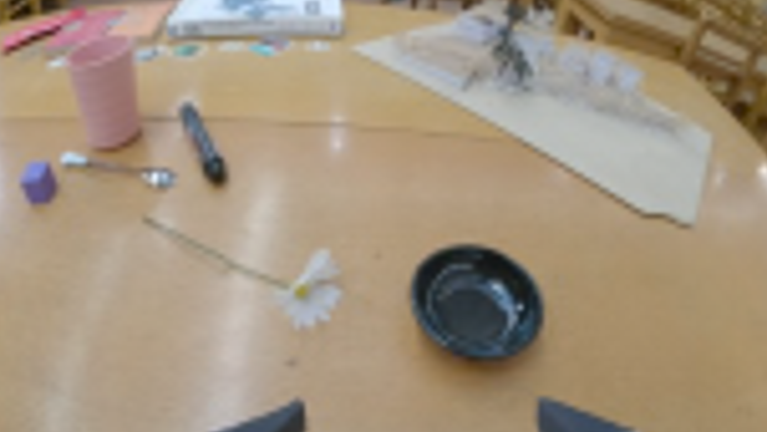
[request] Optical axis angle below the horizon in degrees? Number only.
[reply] 45
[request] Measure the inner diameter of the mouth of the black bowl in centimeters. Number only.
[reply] 8.0
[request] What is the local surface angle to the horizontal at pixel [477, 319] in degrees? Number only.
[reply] 0
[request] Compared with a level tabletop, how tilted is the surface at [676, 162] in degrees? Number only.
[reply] 0
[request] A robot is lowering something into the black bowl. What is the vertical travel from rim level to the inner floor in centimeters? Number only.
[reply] 2.0
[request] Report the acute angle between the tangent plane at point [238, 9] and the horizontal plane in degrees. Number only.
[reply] 3
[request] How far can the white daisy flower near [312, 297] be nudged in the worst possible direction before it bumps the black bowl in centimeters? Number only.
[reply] 5.1
